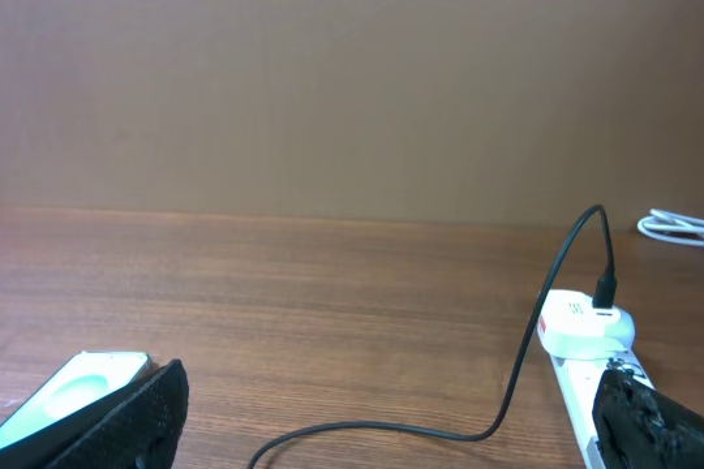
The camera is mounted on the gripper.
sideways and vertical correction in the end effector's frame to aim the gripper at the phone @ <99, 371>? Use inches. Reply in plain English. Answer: To center the phone @ <99, 371> on the tool axis, the gripper moves 9.4 in to the left and 6.8 in down.
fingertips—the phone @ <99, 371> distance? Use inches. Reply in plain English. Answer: The gap between the jaw tips and the phone @ <99, 371> is about 13.9 in.
